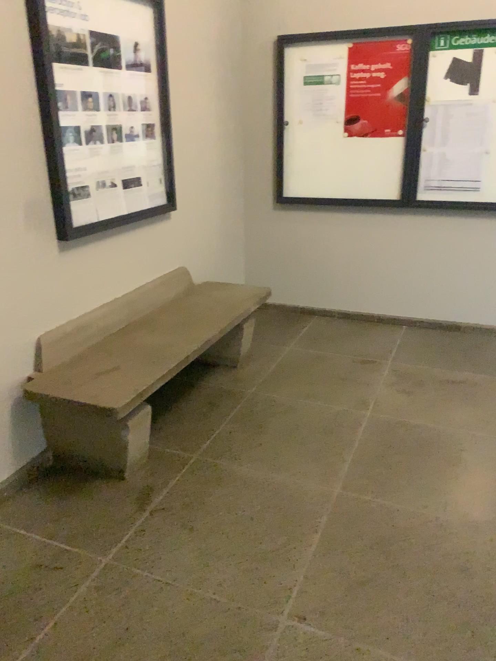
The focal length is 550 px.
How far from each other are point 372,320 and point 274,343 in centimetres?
87

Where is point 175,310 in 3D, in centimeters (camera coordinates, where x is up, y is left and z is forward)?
(8, 42, 319)

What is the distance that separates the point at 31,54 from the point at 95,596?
6.71 feet

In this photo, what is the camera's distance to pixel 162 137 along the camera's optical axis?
313cm

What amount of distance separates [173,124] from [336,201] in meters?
1.36

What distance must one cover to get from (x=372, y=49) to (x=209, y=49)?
1.07 meters

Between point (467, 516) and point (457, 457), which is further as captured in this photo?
point (457, 457)

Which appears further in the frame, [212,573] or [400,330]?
[400,330]

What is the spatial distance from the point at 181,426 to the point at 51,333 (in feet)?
2.63

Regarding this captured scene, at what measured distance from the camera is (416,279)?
397 centimetres

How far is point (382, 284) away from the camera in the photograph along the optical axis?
409 cm

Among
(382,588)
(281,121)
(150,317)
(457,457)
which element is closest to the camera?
(382,588)

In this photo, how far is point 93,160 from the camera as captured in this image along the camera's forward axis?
103 inches

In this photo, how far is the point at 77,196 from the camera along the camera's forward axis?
8.42 ft

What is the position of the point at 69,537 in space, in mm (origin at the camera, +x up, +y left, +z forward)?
(-815, 675, 2086)

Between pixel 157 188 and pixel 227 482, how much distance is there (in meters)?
1.73

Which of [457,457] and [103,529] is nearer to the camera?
[103,529]

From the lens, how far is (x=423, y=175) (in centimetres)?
372

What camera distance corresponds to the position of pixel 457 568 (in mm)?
1916

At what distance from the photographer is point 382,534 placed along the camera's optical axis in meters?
2.08

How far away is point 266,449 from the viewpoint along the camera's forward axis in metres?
2.63

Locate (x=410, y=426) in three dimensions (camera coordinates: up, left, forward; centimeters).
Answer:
(-52, -83, 279)

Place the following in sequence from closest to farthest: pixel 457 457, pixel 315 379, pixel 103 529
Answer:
pixel 103 529 → pixel 457 457 → pixel 315 379
